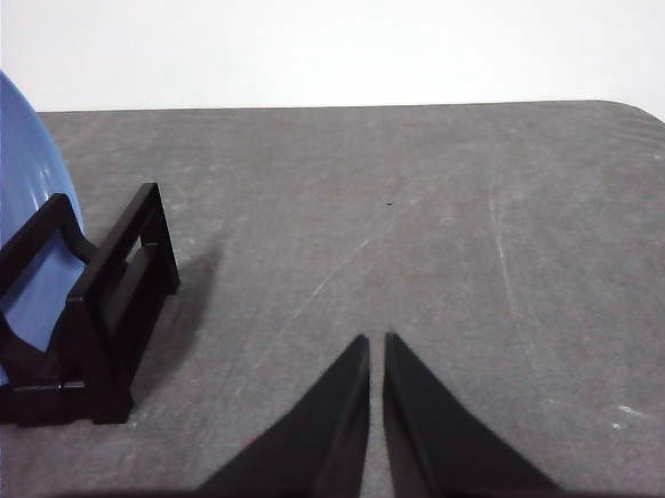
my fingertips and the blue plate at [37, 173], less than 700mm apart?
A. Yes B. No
A
